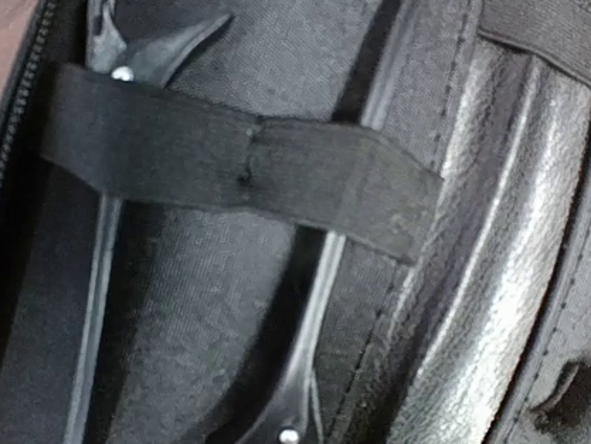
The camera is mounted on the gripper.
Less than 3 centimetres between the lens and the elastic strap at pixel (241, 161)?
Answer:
nope
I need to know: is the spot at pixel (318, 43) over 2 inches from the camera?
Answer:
yep
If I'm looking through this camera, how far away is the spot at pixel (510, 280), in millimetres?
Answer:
92 millimetres
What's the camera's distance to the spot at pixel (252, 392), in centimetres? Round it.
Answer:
9 centimetres
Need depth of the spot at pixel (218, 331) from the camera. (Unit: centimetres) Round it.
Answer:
9 centimetres
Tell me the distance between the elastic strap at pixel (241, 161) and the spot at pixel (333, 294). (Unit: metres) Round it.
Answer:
0.03 metres
